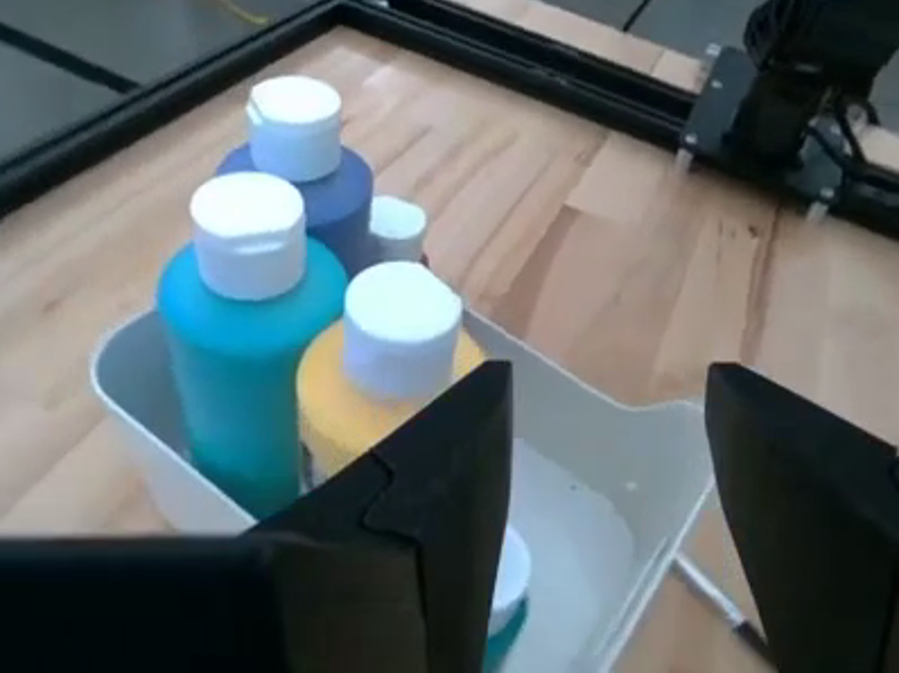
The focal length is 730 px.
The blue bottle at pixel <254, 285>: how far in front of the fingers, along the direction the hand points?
8 cm
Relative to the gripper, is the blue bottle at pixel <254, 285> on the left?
yes
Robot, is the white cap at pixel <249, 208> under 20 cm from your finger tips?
yes
